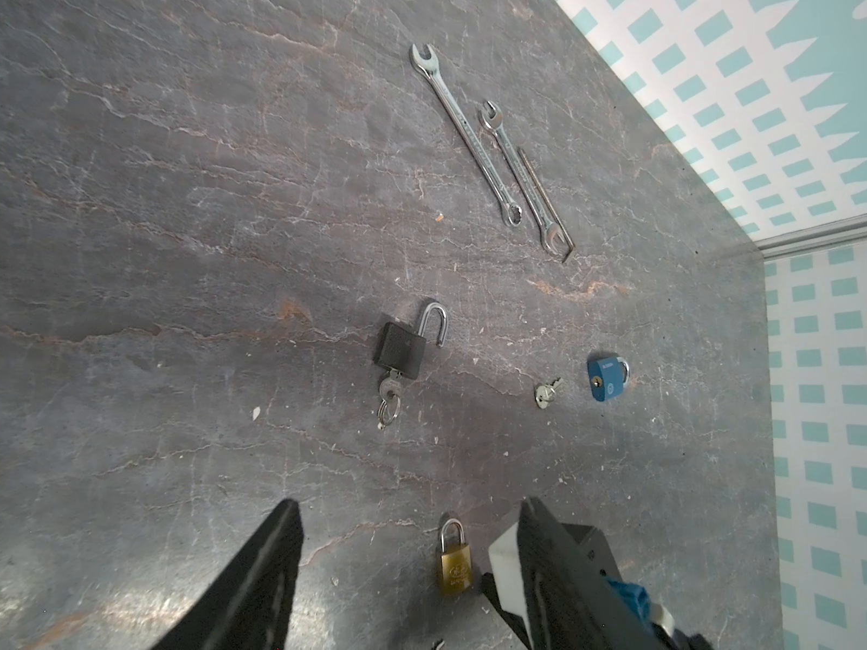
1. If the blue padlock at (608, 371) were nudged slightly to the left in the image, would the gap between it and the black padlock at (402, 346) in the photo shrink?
yes
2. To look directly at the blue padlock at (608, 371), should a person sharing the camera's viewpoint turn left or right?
right
